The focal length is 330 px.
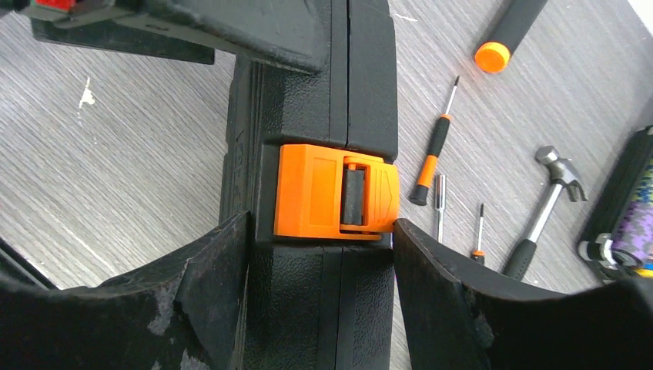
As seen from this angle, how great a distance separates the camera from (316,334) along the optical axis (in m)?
0.12

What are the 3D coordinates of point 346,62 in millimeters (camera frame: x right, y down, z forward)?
(8, -53, 143)

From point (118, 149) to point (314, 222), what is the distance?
19.3 centimetres

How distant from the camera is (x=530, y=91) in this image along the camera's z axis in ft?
1.25

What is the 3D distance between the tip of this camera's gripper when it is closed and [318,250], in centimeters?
2.3

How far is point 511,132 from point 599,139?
0.471 ft

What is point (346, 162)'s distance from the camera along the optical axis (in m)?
0.14

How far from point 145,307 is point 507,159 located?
0.38m

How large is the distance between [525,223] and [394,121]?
28.4 cm

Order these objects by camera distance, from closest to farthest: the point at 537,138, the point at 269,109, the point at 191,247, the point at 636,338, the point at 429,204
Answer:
the point at 636,338 → the point at 191,247 → the point at 269,109 → the point at 429,204 → the point at 537,138

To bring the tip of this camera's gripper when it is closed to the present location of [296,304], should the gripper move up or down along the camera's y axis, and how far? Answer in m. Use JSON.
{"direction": "down", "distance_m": 0.027}

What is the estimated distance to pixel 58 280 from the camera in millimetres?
222

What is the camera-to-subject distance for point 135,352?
0.06 meters

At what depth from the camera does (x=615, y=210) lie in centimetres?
37.2

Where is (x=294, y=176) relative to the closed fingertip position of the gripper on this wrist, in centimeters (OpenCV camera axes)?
(-1.0, -2.1, -2.3)

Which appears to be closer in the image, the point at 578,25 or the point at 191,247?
the point at 191,247

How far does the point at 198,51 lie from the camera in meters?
0.19

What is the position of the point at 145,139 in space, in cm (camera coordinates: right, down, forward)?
(-13.7, -3.5, 24.8)

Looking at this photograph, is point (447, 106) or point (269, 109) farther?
point (447, 106)

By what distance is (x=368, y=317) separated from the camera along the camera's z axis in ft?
0.45

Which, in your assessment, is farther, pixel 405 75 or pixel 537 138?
pixel 537 138

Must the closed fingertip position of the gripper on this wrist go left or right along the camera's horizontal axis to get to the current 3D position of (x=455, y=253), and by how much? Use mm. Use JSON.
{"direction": "right", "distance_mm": 42}

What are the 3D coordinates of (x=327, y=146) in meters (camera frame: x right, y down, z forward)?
(0.000, -0.016, 0.135)

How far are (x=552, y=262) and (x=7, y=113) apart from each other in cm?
50.3

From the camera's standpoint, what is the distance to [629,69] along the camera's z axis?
44.7 centimetres

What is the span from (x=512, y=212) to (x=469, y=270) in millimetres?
312

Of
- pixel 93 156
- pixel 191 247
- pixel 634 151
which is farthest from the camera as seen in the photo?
pixel 634 151
